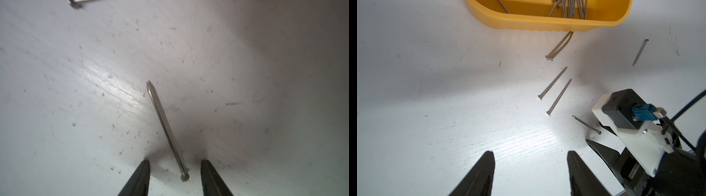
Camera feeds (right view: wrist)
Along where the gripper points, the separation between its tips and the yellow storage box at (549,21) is 3.8 inches.
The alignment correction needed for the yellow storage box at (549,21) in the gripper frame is 0.8 inches to the right and 3.2 inches up.
